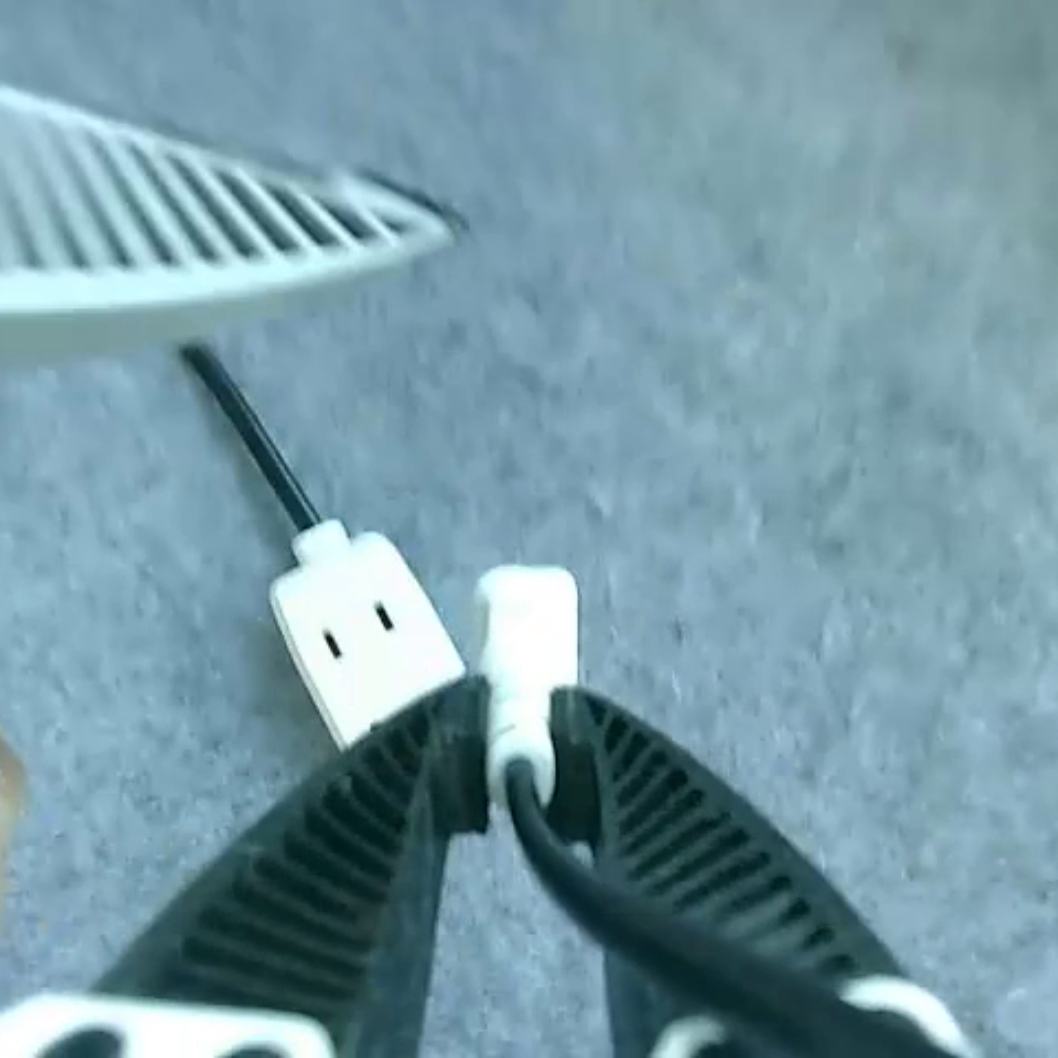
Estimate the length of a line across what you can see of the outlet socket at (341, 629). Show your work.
True size: about 3.0 cm
Opposite edges: (292, 658), (419, 586)
Size in the image = sqrt((419 - 292)^2 + (658 - 586)^2) = 146 px
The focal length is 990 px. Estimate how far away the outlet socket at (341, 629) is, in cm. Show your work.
Depth = focal length * true size / size in the image = 990 * 3.0 / 146 = 20.3 cm
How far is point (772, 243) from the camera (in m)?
0.242
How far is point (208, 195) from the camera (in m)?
0.099
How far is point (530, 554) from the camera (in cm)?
22.8
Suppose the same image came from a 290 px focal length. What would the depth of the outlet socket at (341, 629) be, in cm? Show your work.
Depth = focal length * true size / size in the image = 290 * 3.0 / 146 = 6.0 cm
